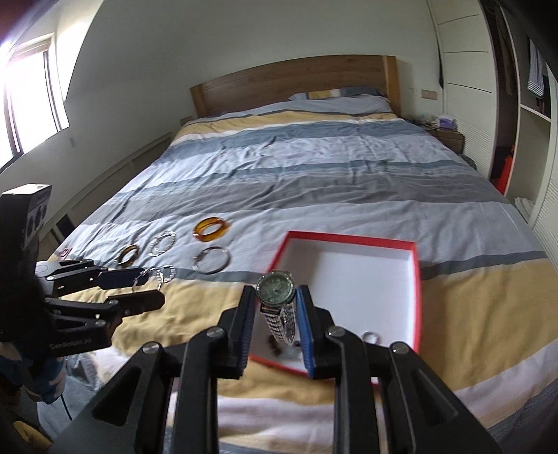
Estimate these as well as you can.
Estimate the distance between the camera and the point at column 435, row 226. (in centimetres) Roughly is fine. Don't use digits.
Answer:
Thirty-two centimetres.
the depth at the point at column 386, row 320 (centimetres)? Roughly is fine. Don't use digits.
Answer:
Twenty-four centimetres.
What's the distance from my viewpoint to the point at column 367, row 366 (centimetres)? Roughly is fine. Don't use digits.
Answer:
Six centimetres.
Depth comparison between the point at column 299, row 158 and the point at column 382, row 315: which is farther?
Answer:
The point at column 299, row 158.
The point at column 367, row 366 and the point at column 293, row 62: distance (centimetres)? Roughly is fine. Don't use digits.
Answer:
One hundred ninety-three centimetres.
